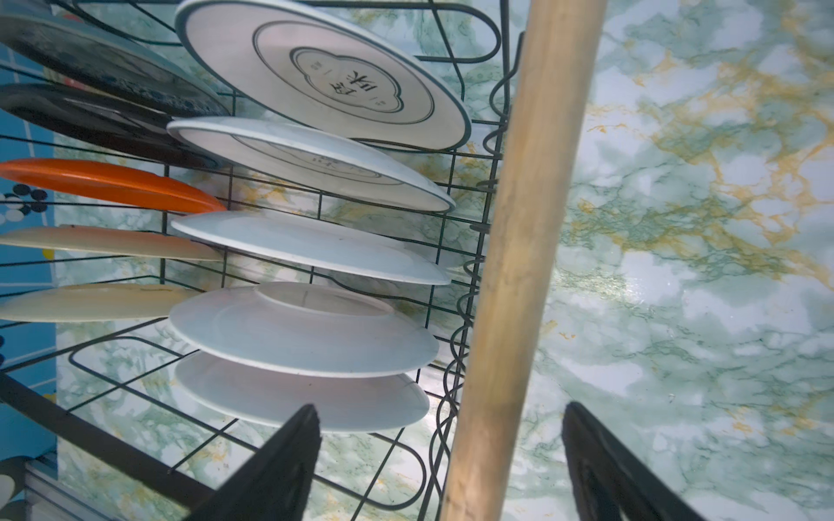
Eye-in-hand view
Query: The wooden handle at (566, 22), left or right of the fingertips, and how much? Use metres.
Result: Right 0.030 m
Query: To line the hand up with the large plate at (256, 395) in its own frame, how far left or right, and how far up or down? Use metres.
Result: Left 0.098 m and down 0.048 m
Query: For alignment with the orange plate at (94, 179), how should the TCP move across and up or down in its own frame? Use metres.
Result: Left 0.266 m and up 0.034 m
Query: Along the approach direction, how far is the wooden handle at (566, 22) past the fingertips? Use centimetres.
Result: 2.2 cm
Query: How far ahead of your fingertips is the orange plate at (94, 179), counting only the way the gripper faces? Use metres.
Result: 0.167 m
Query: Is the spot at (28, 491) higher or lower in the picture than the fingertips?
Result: Lower
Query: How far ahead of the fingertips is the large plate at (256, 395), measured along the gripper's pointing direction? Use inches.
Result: 1.9 in
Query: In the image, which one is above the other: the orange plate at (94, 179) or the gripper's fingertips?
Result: The orange plate at (94, 179)
